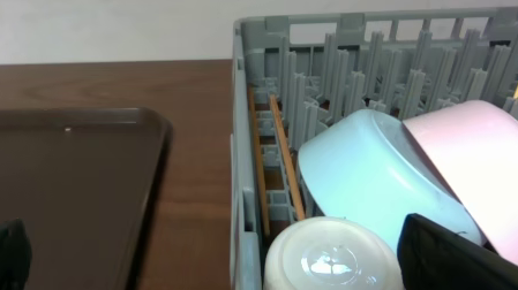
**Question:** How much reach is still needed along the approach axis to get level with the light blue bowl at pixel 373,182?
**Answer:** Approx. 9.6 centimetres.

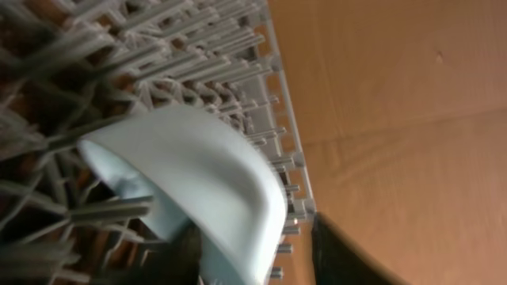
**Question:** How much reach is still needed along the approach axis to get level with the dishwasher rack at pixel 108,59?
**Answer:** Approx. 17.8 centimetres.

